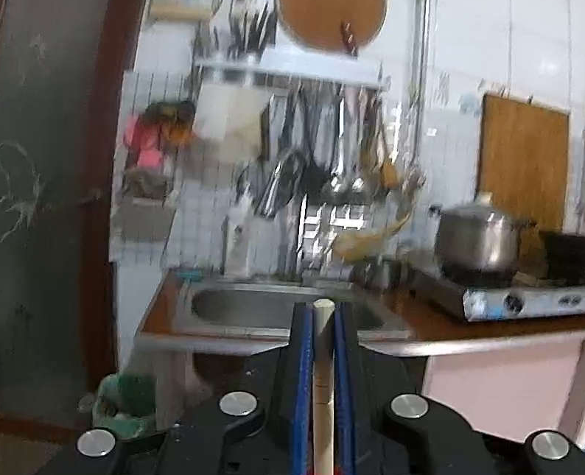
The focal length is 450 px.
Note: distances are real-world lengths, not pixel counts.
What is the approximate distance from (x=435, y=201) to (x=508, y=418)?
0.762 m

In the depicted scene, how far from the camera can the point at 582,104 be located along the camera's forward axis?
1571 millimetres

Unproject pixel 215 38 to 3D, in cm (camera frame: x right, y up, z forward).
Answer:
(-24.2, 60.1, 128.4)

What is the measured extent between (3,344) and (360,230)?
4.406 feet

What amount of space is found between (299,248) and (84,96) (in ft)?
2.765

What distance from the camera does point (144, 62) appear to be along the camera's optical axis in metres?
1.301

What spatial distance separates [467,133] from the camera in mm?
1497

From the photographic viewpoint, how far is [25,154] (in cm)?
130.5

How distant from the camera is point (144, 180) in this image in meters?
1.234

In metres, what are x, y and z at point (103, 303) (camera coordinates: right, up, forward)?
(-0.625, -0.222, 1.407)

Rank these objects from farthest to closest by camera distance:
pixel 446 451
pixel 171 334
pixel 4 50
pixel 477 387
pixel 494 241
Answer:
pixel 4 50 → pixel 494 241 → pixel 477 387 → pixel 171 334 → pixel 446 451

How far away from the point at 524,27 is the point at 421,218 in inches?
35.13

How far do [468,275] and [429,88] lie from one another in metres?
0.679

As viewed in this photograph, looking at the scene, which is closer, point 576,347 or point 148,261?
point 576,347

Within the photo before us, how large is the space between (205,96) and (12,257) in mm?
870

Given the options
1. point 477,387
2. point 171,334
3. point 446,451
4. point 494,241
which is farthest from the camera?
point 494,241

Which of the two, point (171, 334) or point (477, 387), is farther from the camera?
point (477, 387)

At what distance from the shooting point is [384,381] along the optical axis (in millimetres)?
88

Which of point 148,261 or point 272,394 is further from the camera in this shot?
point 148,261

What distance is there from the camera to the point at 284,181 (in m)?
1.288

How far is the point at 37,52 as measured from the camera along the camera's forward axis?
4.119ft

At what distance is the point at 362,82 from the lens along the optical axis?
1345 mm

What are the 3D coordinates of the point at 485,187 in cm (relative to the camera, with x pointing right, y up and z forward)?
(68.2, 17.2, 150.9)
